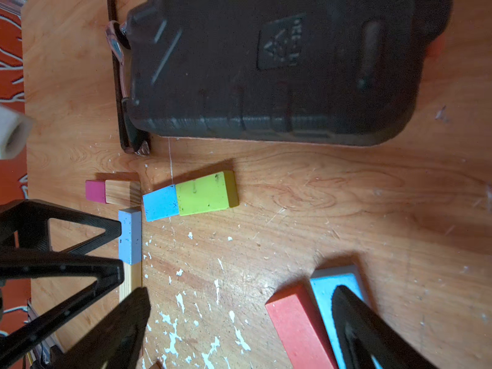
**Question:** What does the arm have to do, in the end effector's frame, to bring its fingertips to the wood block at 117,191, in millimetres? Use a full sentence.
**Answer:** The TCP reaches the wood block at 117,191 after a tool-frame translation of 163 mm left, 44 mm down and 169 mm forward.

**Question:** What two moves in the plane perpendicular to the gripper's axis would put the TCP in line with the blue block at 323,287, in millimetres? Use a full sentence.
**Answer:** In gripper coordinates, pointing the fingers straight at the blue block at 323,287 calls for a shift of 51 mm right and 28 mm down.

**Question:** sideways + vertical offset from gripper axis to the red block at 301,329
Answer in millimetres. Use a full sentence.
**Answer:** To line the gripper up with the red block at 301,329 in its own frame, it should move 39 mm right and 58 mm down.

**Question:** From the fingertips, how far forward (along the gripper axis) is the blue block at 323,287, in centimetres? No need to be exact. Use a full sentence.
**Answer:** In the gripper's forward direction, the gap from the tips to the blue block at 323,287 measures 3 cm.

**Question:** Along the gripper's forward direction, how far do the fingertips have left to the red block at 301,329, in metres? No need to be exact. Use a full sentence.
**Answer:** The forward distance from the fingertips along the gripper's axis to the red block at 301,329 is 0.02 m.

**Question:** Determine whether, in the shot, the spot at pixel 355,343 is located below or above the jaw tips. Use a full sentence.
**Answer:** In the shot, the spot at pixel 355,343 is below the jaw tips.

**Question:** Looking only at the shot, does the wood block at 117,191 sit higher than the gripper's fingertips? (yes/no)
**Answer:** Yes.

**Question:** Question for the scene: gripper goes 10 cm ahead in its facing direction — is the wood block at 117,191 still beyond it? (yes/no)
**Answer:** yes

